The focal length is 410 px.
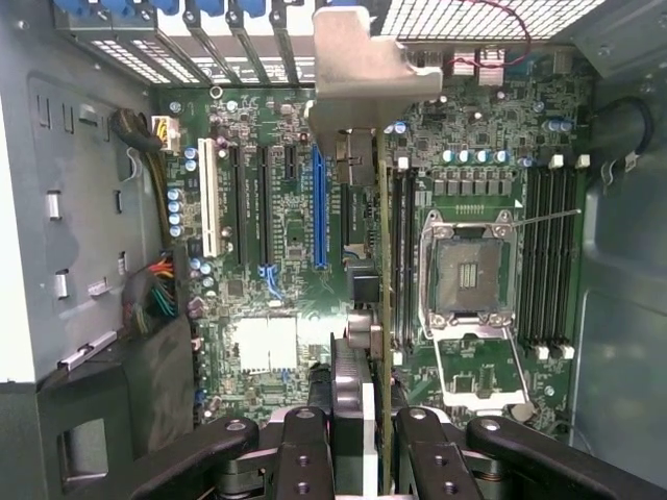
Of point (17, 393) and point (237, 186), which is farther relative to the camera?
point (237, 186)

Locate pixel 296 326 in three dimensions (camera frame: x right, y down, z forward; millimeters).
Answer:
(-29, 57, 325)

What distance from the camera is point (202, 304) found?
0.322 metres

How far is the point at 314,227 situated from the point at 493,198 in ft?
0.458

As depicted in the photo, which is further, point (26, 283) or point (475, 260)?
point (475, 260)

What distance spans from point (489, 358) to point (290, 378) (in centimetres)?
16.3

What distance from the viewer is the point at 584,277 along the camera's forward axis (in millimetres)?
320

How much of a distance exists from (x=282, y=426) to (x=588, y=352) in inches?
11.88

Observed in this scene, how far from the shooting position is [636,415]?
26.6cm

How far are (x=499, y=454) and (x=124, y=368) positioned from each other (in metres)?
0.187

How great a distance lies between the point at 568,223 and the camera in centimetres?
31.5

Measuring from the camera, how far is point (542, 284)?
323mm

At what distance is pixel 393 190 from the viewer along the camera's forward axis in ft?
1.016

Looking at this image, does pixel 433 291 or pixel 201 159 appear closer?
pixel 201 159

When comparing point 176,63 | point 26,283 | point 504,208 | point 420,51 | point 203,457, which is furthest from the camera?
point 504,208

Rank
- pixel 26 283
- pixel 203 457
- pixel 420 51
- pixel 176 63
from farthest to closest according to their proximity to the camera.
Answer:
pixel 420 51, pixel 176 63, pixel 26 283, pixel 203 457

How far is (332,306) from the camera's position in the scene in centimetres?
32.4

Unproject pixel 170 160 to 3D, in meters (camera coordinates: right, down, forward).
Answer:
(-0.121, -0.070, 0.305)

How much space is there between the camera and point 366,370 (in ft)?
0.412

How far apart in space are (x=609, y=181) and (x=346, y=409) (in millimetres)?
284

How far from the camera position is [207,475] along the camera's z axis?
0.089m

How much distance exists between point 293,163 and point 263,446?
0.771 ft

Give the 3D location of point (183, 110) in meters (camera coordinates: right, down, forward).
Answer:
(-0.109, -0.106, 0.301)
